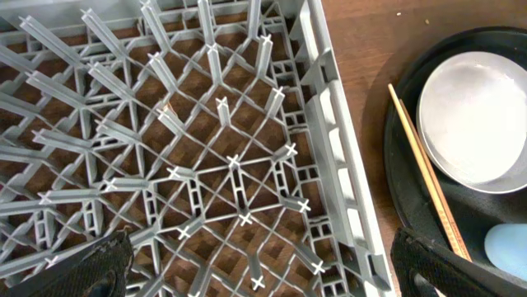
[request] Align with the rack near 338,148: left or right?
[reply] right
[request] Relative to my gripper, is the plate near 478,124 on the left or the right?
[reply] right
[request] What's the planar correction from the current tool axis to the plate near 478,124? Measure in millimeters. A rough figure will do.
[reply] right: 291 mm, down: 56 mm
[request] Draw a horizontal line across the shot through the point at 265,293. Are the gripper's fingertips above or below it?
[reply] above
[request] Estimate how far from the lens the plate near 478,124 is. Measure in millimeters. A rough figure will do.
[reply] 361 mm
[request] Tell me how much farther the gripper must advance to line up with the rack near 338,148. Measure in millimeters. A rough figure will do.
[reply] 176 mm
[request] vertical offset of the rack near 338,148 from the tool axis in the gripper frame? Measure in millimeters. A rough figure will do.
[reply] down: 48 mm
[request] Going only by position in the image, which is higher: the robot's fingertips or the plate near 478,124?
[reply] the plate near 478,124
